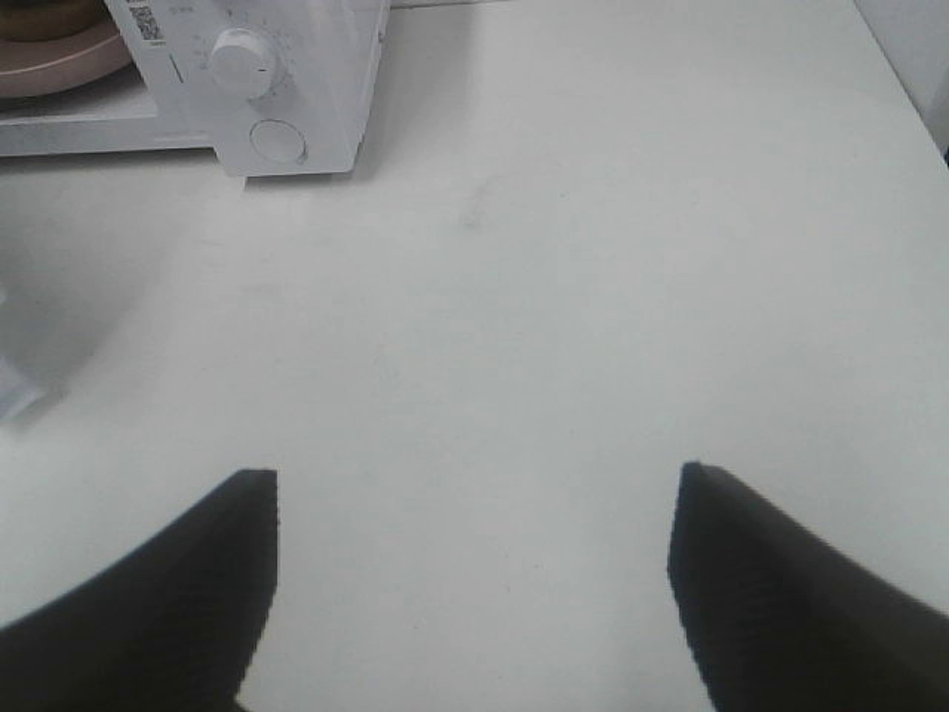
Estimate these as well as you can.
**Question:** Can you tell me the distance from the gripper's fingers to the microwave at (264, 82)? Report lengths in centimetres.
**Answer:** Approximately 37.9 centimetres

